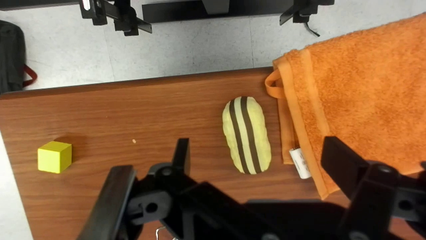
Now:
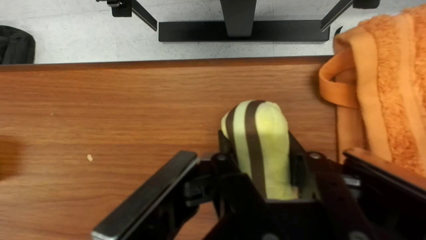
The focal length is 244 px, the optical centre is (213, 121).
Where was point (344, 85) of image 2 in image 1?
[278, 88]
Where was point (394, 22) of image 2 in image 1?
[300, 55]
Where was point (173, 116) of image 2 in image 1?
[183, 111]
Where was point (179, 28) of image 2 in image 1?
[161, 9]
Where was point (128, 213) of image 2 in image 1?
on the gripper
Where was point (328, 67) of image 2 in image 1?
[269, 78]
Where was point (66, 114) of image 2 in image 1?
[115, 116]
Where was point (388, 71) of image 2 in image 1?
[299, 80]
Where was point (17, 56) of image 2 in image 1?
[10, 49]
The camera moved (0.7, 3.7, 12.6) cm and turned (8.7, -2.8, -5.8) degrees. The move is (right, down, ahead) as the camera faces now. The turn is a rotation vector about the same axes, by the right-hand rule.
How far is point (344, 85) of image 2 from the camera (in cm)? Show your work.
In image 1: (278, 88)
Lens distortion: small
Without the rotation = (278, 88) rotated by (-8.7, 2.8, 5.8) degrees = (292, 132)
Parallax in x = 292 − 344 = -52 px
Pixels from centre = 292 − 213 = 79 px
Depth = (focal length × move right − pixels from centre × move ahead) ÷ parallax = (244 × 0.7 − 79 × 12.6) ÷ (-52) = (170.8 − 995.4) ÷ (-52) = -824.6 ÷ (-52) = 15.9 cm
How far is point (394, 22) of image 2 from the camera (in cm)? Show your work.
In image 1: (300, 55)
Lens distortion: small
Without the rotation = (300, 55) rotated by (-8.7, 2.8, 5.8) degrees = (316, 102)
Parallax in y = 102 − 22 = 80 px
Pixels from centre = 102 − 121 = -19 px
Depth = (focal length × move down − pixels from centre × move ahead) ÷ parallax = (244 × 3.7 − (-19) × 12.6) ÷ 80 = (902.8 − (-239.4)) ÷ 80 = 1142.2 ÷ 80 = 14.3 cm
